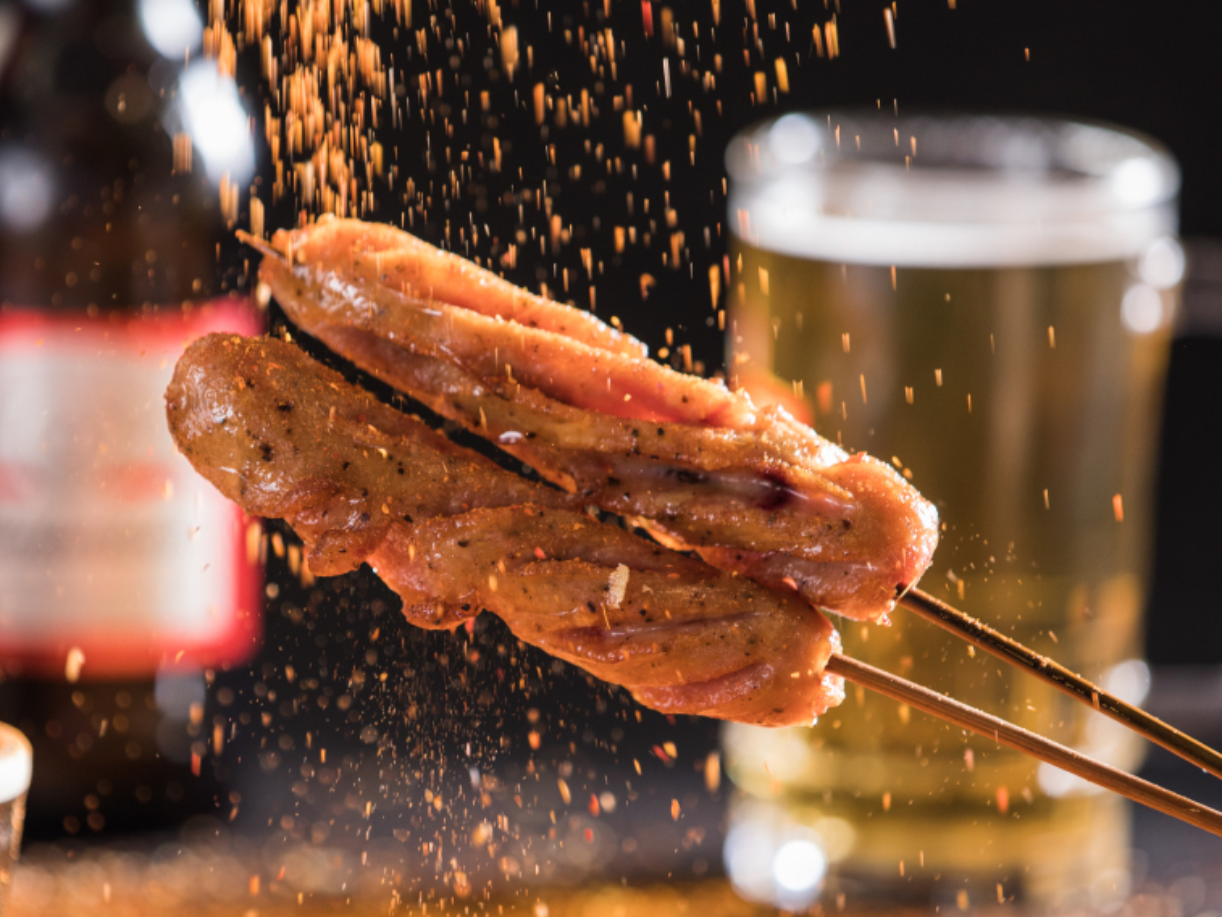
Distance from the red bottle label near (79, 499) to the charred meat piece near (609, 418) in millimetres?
237 mm
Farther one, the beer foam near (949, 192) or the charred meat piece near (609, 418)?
the beer foam
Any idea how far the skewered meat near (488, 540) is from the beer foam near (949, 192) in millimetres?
223 mm
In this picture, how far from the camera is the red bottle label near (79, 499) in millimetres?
598 mm
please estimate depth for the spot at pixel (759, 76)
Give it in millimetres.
723 mm
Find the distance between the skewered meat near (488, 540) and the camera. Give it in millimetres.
383 mm
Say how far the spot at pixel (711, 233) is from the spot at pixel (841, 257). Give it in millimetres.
178 mm
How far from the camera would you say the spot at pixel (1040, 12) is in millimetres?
732 mm
